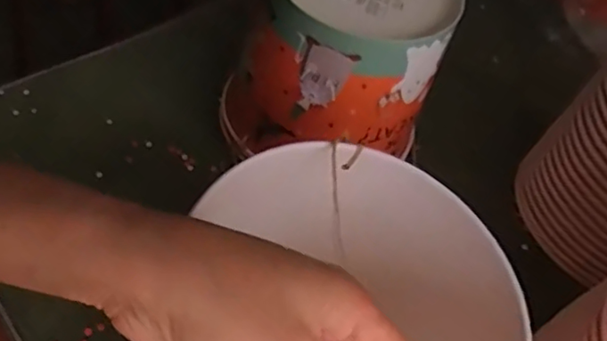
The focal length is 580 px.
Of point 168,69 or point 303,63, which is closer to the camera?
point 303,63

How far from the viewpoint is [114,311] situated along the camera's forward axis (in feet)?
0.668

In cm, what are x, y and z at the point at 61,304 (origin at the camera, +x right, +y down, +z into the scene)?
(-16.0, 9.0, 36.1)

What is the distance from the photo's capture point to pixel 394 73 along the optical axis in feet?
1.320

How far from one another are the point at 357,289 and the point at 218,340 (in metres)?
0.057

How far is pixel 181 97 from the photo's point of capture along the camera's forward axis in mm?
499

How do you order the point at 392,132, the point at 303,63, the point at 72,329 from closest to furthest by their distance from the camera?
the point at 72,329 < the point at 303,63 < the point at 392,132

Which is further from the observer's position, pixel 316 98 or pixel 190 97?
pixel 190 97

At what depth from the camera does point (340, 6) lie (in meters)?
0.410

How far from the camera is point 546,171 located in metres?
0.499

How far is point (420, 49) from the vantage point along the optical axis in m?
0.396

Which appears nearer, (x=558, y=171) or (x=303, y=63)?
(x=303, y=63)

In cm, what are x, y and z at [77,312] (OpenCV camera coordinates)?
(-14.9, 9.4, 36.4)

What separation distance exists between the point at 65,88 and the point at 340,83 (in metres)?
0.245

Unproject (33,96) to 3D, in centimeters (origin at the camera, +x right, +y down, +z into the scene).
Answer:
(-23.6, -6.5, 47.2)

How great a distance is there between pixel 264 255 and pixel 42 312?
0.224m

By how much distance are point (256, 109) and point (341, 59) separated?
3.53 inches

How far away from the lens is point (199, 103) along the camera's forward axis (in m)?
0.504

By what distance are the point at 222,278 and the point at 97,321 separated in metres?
0.214

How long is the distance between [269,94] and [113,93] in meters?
0.151

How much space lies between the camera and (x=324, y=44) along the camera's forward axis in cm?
38.8

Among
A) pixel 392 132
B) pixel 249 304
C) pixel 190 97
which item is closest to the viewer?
pixel 249 304

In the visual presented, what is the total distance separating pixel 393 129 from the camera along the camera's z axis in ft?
1.481
